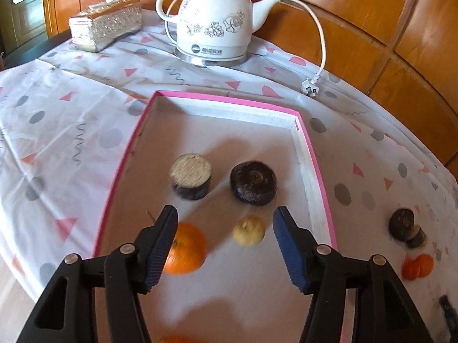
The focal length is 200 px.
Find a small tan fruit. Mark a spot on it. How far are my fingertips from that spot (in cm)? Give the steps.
Where the fingertips would meet: at (224, 208), depth ≈ 13.1 cm
Small tan fruit: at (248, 231), depth ≈ 14.6 cm
Ahead = object depth - fingertip depth = 14.6 - 13.1 = 1.5 cm
Right of the fingertips ≈ 1.9 cm
Down from the fingertips ≈ 2.4 cm
Distance = √(ahead² + right² + down²) = √(1.5² + 1.9² + 2.4²) = 3.4 cm
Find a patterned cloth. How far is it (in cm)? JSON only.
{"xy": [54, 122], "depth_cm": 20.8}
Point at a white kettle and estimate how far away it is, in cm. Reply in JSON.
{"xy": [218, 19], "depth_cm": 27.8}
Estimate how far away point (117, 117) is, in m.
0.230
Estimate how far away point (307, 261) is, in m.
0.066
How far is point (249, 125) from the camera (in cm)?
25.2
